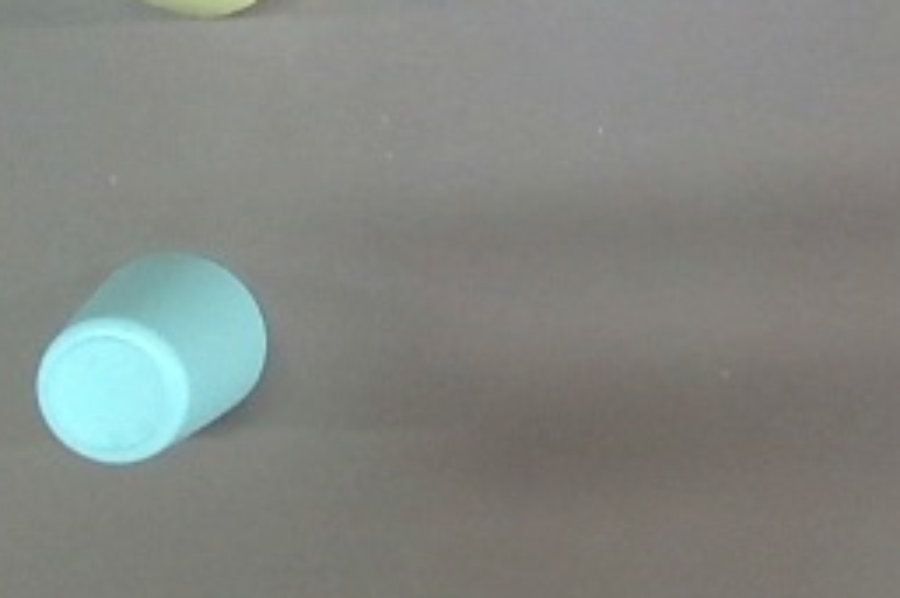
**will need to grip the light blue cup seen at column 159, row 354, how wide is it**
My estimate is 6.8 centimetres.

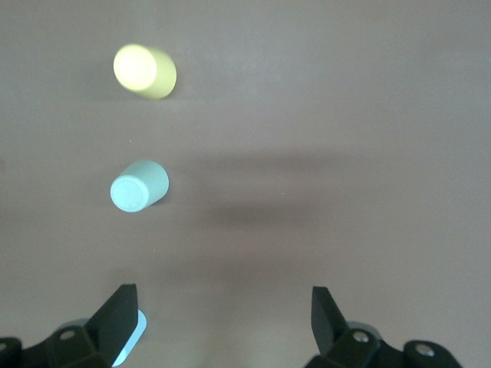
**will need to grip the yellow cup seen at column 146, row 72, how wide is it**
My estimate is 6.2 centimetres.

